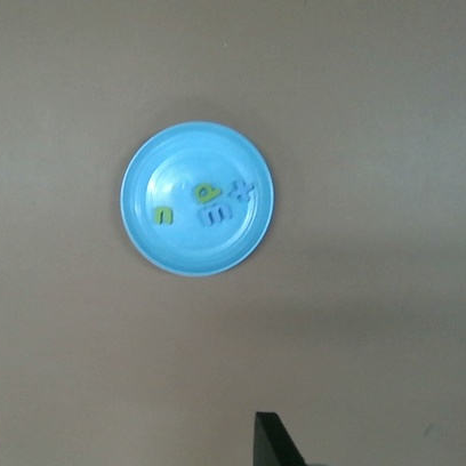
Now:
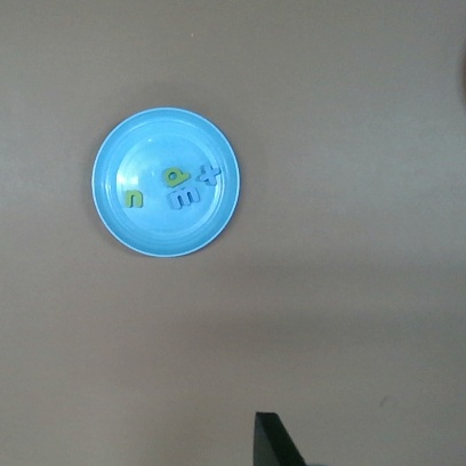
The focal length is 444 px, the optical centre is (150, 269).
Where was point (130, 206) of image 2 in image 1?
[160, 222]
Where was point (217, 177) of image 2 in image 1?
[250, 193]
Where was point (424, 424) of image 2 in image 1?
out of view
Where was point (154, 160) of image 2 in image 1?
[185, 175]
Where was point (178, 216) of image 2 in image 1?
[209, 233]
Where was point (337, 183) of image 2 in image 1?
[380, 199]
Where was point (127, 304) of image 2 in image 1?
[155, 321]
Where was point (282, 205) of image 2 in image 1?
[319, 221]
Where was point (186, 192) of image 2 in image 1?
[217, 208]
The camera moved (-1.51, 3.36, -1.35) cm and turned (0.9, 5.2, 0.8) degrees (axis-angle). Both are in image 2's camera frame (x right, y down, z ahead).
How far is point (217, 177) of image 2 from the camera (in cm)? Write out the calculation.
Same point in image 1: (250, 193)
Lens distortion: small
With the camera's turn undone = (250, 193) rotated by (-0.9, -5.2, -0.8) degrees = (207, 200)
Disparity in y = 200 - 177 = 23 px
Pixels from centre = 200 - 269 = -69 px
Depth = (focal length * move down - pixels from centre * move ahead) / disparity = (444 * 3.36 - (-69) * (-1.35)) / 23 = (1491.84 - 93.15) / 23 = 1398.69 / 23 = 60.8 cm
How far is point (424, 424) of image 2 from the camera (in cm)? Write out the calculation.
Same point in image 1: out of view, so can't triangulate
Depth ≈ 67.0 cm
